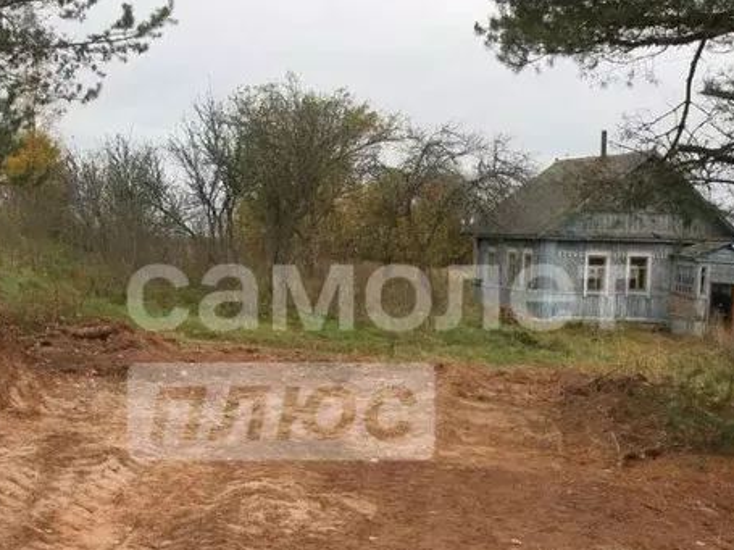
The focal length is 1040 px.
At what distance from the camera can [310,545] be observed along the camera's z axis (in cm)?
644

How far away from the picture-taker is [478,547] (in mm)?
6565

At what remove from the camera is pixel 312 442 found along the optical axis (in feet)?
31.3

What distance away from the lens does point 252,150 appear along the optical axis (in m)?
21.2

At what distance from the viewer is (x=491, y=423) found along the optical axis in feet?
36.7

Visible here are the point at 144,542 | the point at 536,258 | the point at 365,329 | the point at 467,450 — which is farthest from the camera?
the point at 536,258

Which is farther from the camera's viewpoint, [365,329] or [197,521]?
[365,329]

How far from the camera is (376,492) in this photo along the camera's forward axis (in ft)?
25.8

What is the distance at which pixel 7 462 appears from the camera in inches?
302

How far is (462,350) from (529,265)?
1311 centimetres

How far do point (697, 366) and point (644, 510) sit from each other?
6822mm

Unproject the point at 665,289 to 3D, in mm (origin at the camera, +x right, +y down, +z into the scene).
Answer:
(8992, 468, 31451)

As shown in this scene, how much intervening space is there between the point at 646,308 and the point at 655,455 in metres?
21.8

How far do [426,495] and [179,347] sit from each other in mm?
7140

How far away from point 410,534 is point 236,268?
14.0 metres

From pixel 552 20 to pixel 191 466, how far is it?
17.9 ft

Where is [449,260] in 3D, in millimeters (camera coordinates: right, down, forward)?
(2272, -369, 28898)

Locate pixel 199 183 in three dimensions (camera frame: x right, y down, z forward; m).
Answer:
(-3.55, -1.91, 22.28)

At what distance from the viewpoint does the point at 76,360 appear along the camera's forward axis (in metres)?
12.2

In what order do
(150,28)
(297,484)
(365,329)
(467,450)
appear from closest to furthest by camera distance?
1. (297,484)
2. (467,450)
3. (150,28)
4. (365,329)

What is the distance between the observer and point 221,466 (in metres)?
8.42

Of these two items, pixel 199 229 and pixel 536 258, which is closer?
pixel 199 229

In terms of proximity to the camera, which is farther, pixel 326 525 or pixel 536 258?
pixel 536 258
